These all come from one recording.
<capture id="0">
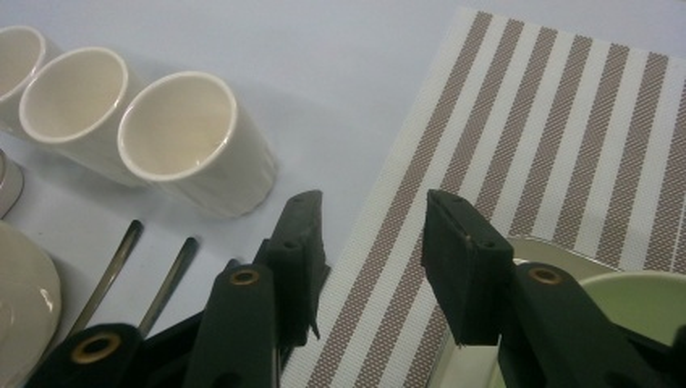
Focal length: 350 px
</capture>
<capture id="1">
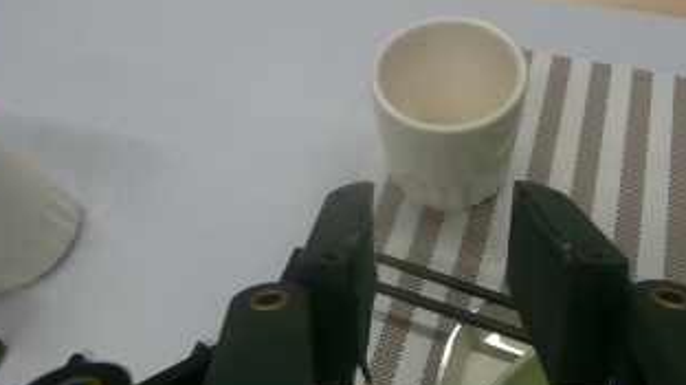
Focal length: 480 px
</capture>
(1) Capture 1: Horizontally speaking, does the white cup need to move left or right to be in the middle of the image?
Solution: left
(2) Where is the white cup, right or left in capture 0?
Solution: left
